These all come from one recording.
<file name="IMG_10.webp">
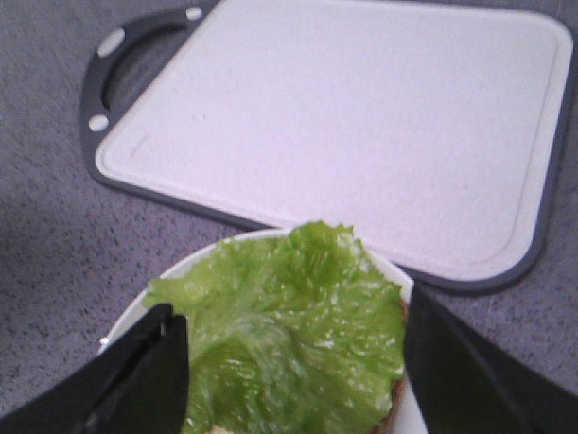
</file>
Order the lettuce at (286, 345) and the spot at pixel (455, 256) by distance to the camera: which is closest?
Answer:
the lettuce at (286, 345)
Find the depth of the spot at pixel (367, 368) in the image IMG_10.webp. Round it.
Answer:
19 centimetres
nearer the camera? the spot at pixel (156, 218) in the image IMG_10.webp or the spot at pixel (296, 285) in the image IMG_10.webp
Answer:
the spot at pixel (296, 285) in the image IMG_10.webp
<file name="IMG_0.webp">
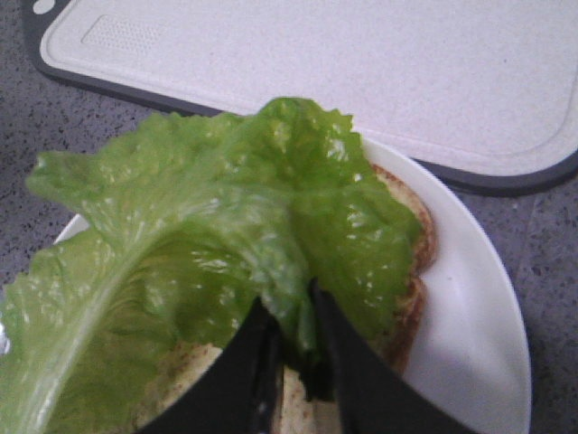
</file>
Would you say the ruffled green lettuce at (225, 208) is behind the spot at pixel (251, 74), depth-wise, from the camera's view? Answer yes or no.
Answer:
no
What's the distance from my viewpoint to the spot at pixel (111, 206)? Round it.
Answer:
14 centimetres
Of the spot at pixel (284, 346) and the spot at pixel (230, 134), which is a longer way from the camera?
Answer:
the spot at pixel (230, 134)
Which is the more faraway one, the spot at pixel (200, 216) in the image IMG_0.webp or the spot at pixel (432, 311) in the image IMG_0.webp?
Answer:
the spot at pixel (432, 311) in the image IMG_0.webp
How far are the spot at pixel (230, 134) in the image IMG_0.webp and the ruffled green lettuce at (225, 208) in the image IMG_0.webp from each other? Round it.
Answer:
3 centimetres
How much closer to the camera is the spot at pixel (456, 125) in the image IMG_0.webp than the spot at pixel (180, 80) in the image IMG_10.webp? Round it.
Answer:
20 centimetres
